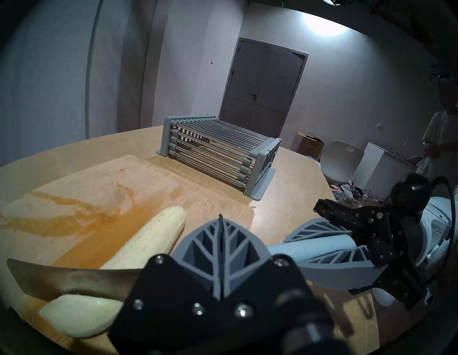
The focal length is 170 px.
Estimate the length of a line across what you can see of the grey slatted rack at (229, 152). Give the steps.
True size ≈ 31.4 cm
Opposite edges: (162, 132), (275, 172)
Apparent size = sqrt((275 - 162)^2 + (172 - 132)^2) = 120 px
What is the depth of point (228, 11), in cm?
277.7
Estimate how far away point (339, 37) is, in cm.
291.6
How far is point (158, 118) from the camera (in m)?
1.941
